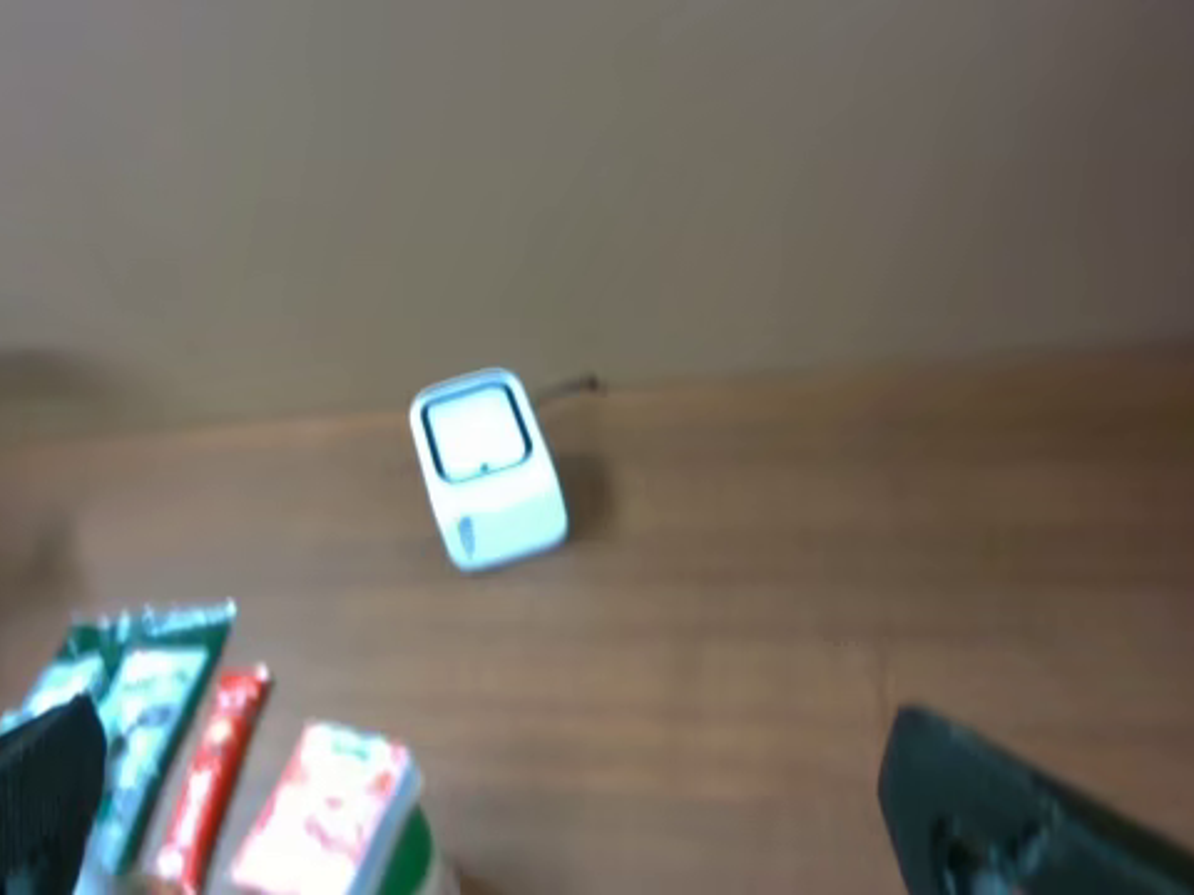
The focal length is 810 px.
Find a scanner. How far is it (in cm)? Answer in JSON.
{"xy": [488, 466], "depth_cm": 57.4}
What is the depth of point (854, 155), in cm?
57.6
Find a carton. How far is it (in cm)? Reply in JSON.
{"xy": [327, 809], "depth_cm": 33.6}
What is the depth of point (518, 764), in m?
0.46
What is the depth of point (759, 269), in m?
0.64
